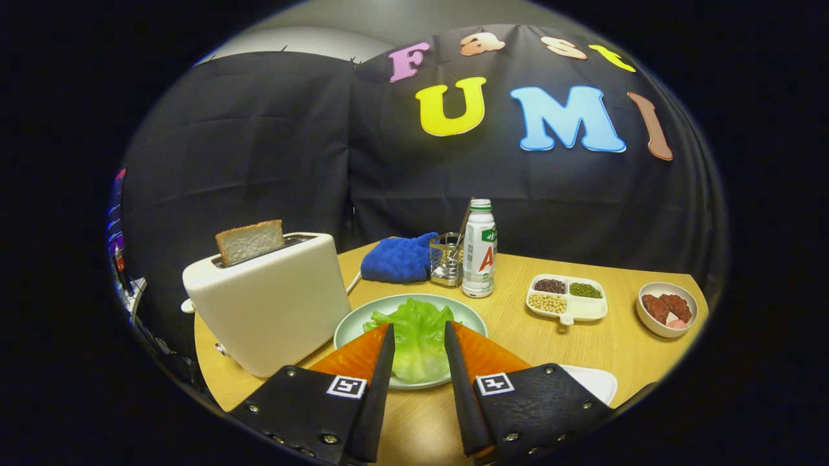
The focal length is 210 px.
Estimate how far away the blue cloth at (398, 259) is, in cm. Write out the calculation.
Real size: about 15.8 cm
Opposite edges: (362, 263), (428, 256)
Apparent size = sqrt((428 - 362)^2 + (263 - 256)^2) = 66 px
Depth = focal length * real size / apparent size = 210 * 15.8 / 66 = 50.3 cm
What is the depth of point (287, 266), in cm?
20.3
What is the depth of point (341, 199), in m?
1.048
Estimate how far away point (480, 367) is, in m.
0.080
